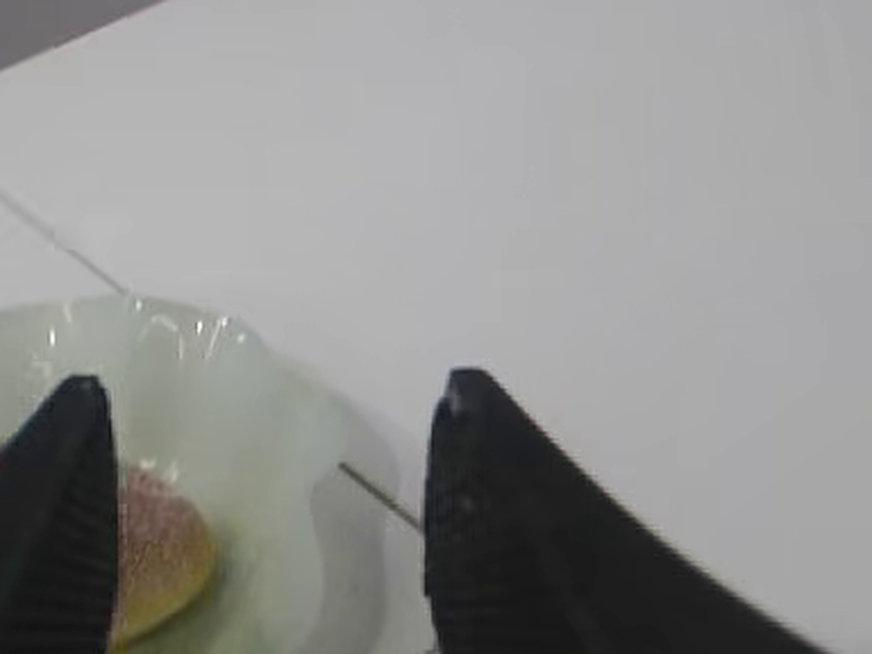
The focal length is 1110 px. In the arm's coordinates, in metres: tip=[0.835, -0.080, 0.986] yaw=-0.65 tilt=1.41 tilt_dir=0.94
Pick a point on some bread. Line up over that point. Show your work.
Bread: at (141, 541)
Going straight down, the gripper lands: below the picture
Gap right in the picture ≈ -0.060 m
Gap up in the picture ≈ 0.135 m
Picture right, in the arm's axes = (cos(yaw), sin(yaw)) = (cos(-0.65), sin(-0.65)) = (0.796, -0.605)
Picture up, in the arm's axes = (-sin(yaw), cos(yaw)) = (0.605, 0.796)
Move = gap right × picture right + gap up × picture up = -0.060 × (0.796, -0.605) + 0.135 × (0.605, 0.796) = (0.034, 0.144) m
Goal = tip + move = (0.835, -0.080) + (0.034, 0.144) = (0.869, 0.064) m
Length of the move = √(0.034² + 0.144²) = 0.148 m
Lined up before the move (within 0.02 m)? 0.148 ≥ 0.02, so no
